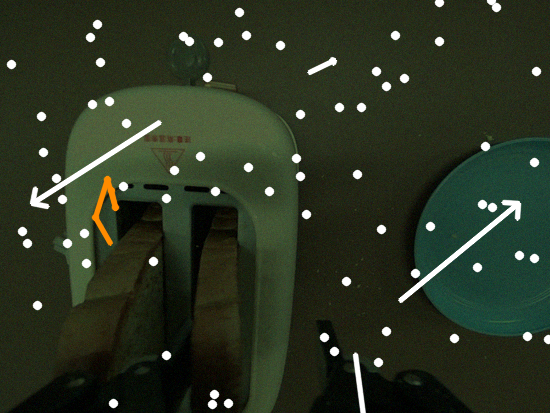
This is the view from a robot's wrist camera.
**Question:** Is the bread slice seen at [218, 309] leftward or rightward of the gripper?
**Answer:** left

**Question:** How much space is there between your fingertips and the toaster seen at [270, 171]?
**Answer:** ~3.3 inches

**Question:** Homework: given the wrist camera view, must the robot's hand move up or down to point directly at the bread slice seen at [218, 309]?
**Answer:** up

